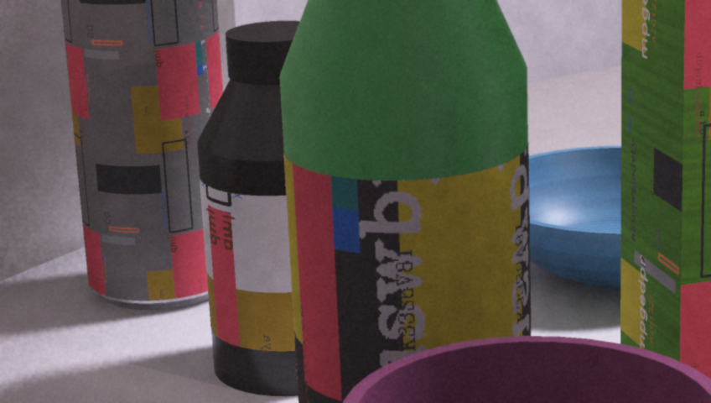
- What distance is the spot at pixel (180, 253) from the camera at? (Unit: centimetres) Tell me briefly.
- The spot at pixel (180, 253) sits about 59.2 centimeters away.
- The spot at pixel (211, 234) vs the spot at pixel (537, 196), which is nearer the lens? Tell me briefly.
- The nearer one is the spot at pixel (211, 234).
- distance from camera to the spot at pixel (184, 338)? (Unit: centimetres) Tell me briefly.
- Its depth is about 57.4 centimeters.
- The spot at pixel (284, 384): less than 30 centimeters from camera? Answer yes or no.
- No.
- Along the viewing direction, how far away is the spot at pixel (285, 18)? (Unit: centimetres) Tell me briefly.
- Roughly 349.7 centimeters.
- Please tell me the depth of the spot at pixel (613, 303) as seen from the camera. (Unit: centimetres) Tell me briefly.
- Its depth is about 58.7 centimeters.
